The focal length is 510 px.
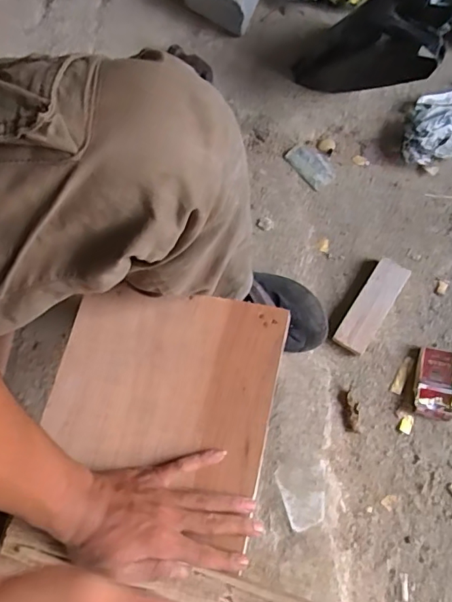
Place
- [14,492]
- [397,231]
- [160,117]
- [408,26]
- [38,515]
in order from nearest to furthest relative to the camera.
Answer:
1. [160,117]
2. [14,492]
3. [38,515]
4. [408,26]
5. [397,231]

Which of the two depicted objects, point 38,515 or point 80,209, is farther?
point 38,515

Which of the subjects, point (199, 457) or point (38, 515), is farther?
point (199, 457)

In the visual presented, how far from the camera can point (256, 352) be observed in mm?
537

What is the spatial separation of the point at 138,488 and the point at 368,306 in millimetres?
442

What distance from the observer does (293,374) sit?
746mm

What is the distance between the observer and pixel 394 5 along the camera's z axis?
2.304 feet

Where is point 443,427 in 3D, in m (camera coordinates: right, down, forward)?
(0.306, 0.178, 0.710)

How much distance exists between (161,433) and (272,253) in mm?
379

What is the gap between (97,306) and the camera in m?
0.575

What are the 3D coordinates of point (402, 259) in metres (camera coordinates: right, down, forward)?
(0.283, -0.066, 0.802)

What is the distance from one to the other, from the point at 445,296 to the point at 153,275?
1.671 feet

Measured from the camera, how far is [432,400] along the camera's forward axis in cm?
71.4

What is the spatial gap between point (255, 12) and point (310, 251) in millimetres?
479

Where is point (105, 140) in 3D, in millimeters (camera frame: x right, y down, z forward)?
(-65, -88, 281)

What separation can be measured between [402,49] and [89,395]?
0.603m

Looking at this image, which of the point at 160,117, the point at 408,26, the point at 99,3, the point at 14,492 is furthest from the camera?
the point at 99,3

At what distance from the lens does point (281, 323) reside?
21.54 inches

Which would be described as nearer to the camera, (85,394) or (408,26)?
(85,394)

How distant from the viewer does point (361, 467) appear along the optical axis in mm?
712

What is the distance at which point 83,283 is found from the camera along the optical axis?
1.210ft

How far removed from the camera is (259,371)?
0.530m

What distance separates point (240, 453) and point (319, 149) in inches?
21.96
